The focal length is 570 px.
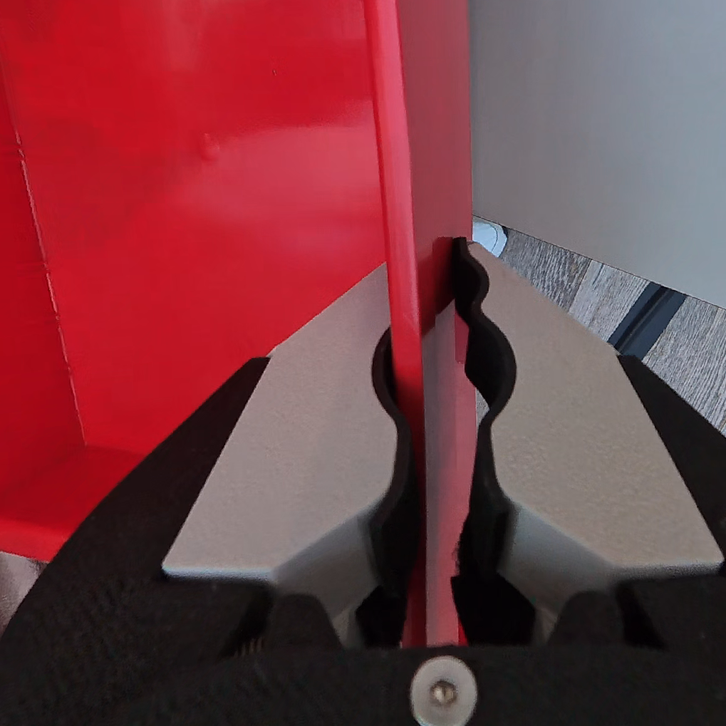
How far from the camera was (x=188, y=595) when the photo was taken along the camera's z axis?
6.9 centimetres

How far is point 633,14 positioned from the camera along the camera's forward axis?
0.205 m

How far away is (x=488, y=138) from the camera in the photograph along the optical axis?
25.2cm

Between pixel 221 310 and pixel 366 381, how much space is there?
148 millimetres

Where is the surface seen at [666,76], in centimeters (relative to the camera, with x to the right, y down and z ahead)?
(12.7, -12.0, 20.9)

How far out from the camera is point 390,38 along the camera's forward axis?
0.253 feet

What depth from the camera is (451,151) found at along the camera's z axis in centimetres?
12.0

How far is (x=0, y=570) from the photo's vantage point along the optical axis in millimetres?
287

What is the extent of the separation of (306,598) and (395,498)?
16 mm

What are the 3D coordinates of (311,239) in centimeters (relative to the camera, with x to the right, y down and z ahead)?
(-1.6, -4.5, 20.1)

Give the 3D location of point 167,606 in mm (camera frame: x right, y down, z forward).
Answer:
(-19, 25, 69)

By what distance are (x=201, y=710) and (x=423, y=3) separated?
10.1 centimetres

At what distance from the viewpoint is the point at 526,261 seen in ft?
3.244

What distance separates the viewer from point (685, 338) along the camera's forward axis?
92.2 cm

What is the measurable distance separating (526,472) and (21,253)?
241 millimetres

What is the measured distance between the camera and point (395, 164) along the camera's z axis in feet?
0.280
